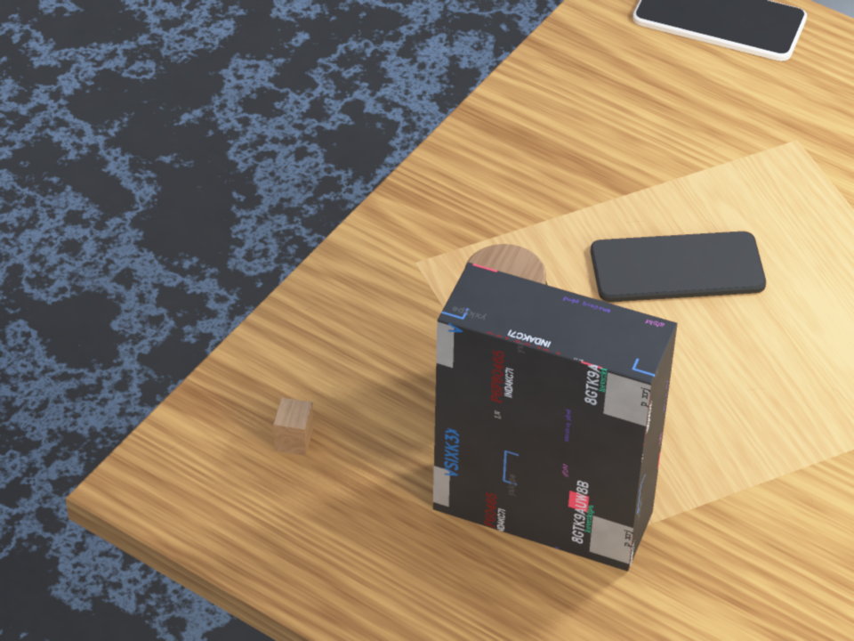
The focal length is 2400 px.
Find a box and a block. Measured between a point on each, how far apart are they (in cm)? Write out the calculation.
Box: at (550, 414), depth ~ 171.2 cm
Block: at (293, 426), depth ~ 185.7 cm
Offset in the image plane ~ 19.2 cm
Depth offset = 185.7 - 171.2 = 14.5 cm
Distance = sqrt(offset in the image plane**2 + depth offset**2) = sqrt(19.2**2 + 14.5**2) = 24.1 cm
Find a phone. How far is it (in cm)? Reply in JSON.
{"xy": [728, 23], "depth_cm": 222.4}
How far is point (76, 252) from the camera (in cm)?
291.2
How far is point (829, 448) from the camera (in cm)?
189.2
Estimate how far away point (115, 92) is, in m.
3.11
